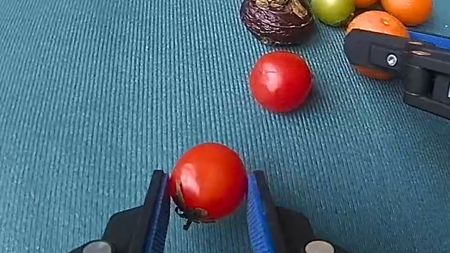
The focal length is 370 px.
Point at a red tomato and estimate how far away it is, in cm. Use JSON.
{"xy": [208, 182], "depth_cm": 11.3}
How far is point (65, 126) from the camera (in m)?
0.162
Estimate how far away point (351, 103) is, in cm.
18.6
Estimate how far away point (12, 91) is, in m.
0.169
